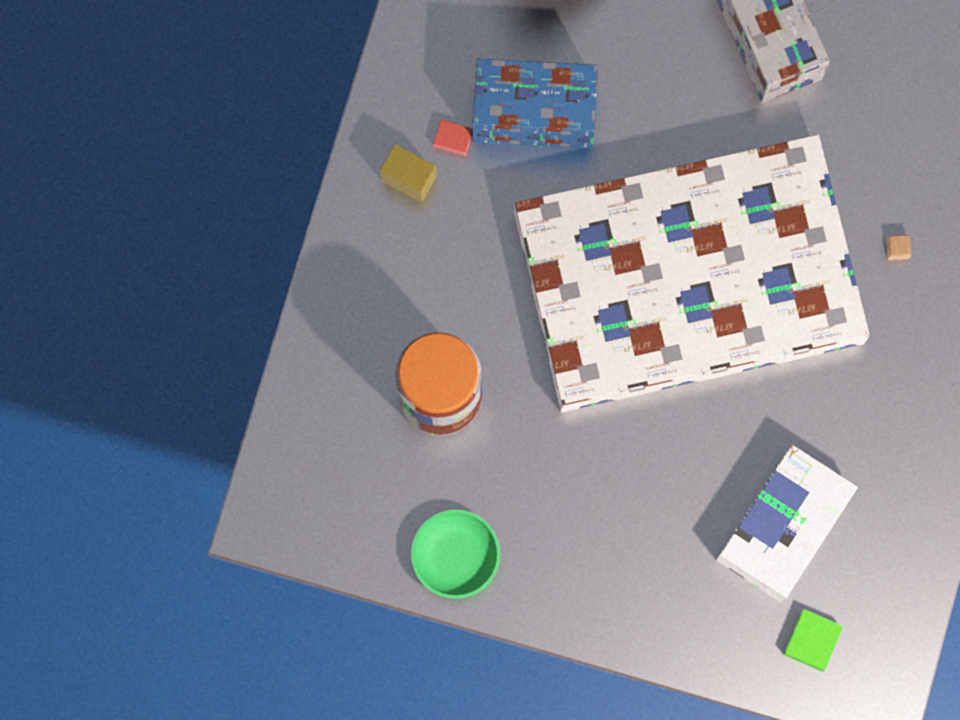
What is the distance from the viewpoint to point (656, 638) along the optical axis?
2.94m

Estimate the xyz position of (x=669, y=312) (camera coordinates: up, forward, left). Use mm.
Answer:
(47, 2941, -189)

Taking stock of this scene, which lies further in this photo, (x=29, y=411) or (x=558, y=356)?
(x=29, y=411)

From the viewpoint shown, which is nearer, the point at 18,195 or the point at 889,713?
the point at 889,713

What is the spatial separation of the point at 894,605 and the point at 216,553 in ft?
2.23

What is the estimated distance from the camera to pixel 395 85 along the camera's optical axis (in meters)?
3.04

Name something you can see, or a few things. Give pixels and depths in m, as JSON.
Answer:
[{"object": "box", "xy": [786, 524], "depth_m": 2.899}]

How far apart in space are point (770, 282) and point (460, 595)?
43.9 cm

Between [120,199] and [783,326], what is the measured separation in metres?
1.05

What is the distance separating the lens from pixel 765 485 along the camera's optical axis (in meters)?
2.92

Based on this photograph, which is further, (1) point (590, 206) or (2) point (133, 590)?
(2) point (133, 590)

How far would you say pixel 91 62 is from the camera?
369.2cm

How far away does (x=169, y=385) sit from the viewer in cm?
362.4

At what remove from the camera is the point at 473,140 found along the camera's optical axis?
301.3 cm

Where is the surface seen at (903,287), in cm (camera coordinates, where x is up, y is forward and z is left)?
(7.4, 299.8, -43.0)

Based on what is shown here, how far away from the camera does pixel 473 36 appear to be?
3043 mm

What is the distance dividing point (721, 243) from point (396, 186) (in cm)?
33.6

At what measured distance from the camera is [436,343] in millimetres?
2839
